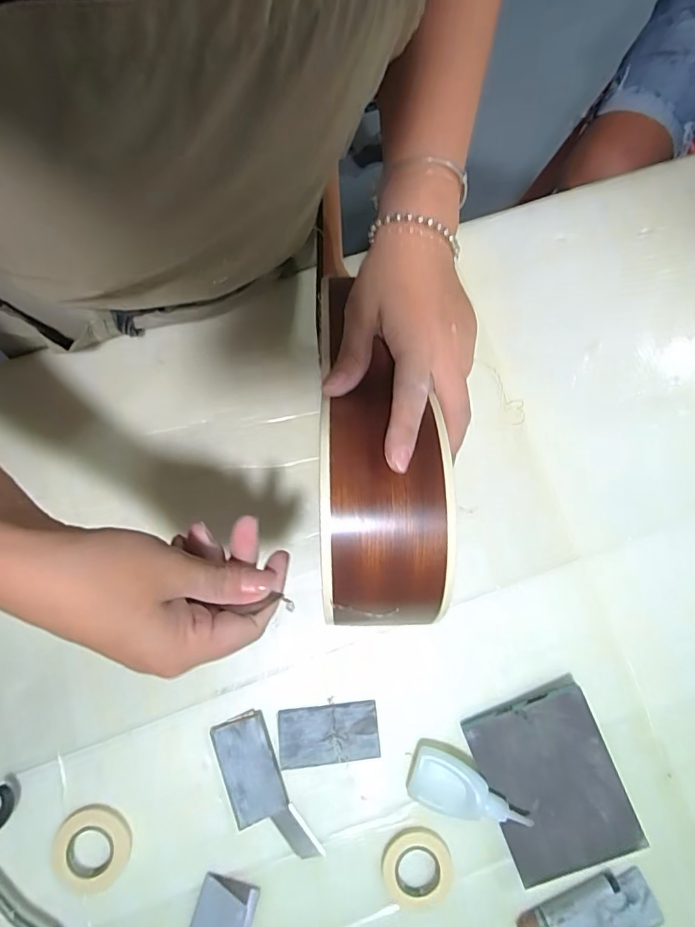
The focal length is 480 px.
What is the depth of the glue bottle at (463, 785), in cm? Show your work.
Edge pixels: (410, 766), (533, 822)
True size ≈ 10.3 cm
Size in the image = √((533 − 410)² + (822 − 766)²) = 135 px
Distance = focal length × true size ÷ size in the image = 480 × 10.3 ÷ 135 = 36.6 cm
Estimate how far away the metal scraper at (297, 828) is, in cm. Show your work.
Edge pixels: (280, 810), (314, 857)
True size ≈ 4.5 cm
Size in the image = √((314 − 280)² + (857 − 810)²) = 58 px
Distance = focal length × true size ÷ size in the image = 480 × 4.5 ÷ 58 = 37.2 cm
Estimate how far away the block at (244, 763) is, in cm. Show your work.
Edge pixels: (234, 719), (265, 819)
True size ≈ 8.1 cm
Size in the image = √((265 − 234)² + (819 − 719)²) = 105 px
Distance = focal length × true size ÷ size in the image = 480 × 8.1 ÷ 105 = 37.0 cm
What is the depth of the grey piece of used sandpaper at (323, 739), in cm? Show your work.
Edge pixels: (278, 741), (378, 729)
True size ≈ 8.0 cm
Size in the image = √((378 − 278)² + (741 − 729)²) = 101 px
Distance = focal length × true size ÷ size in the image = 480 × 8.0 ÷ 101 = 38.0 cm
